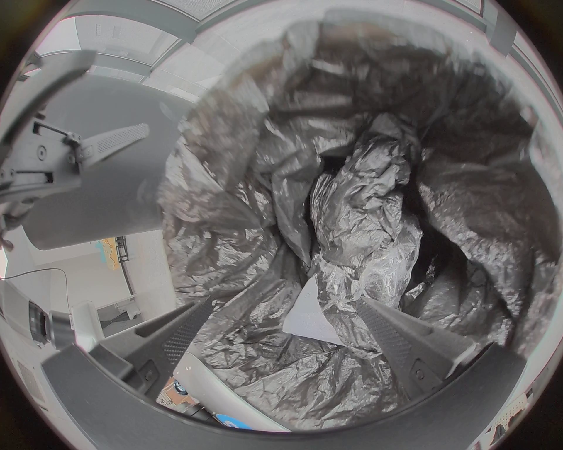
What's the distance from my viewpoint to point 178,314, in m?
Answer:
0.057 m
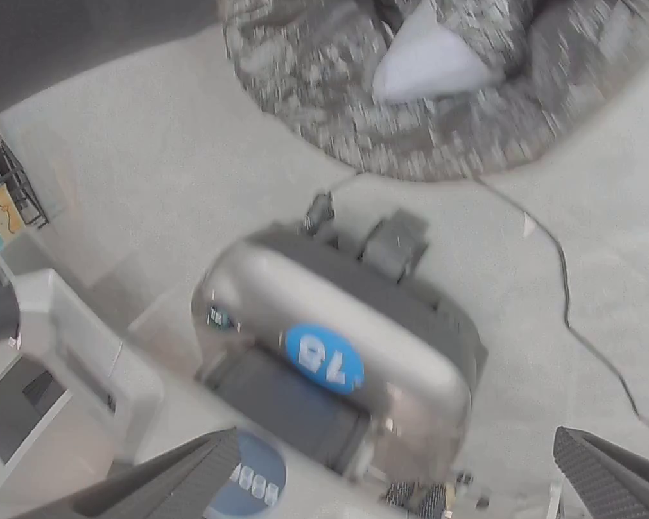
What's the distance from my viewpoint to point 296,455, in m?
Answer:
0.261 m
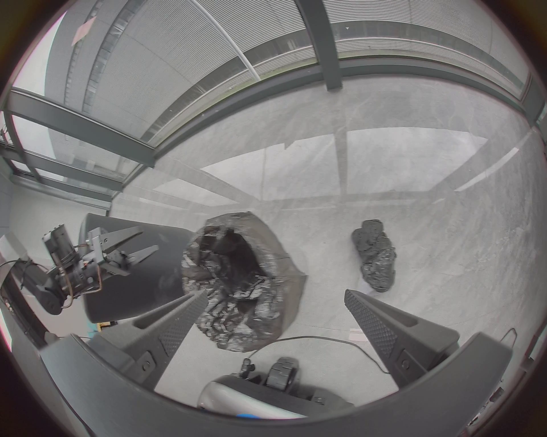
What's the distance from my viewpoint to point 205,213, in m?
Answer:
0.631 m
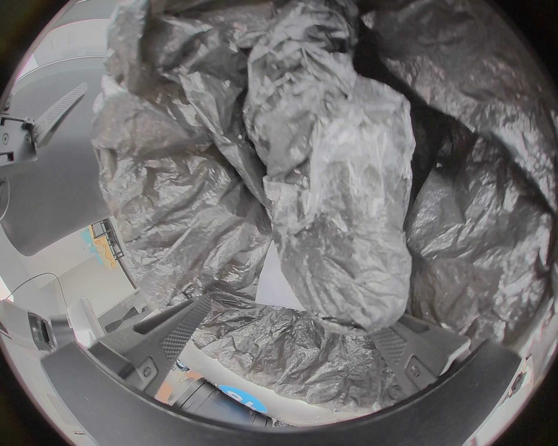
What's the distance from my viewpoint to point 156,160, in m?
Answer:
0.081 m
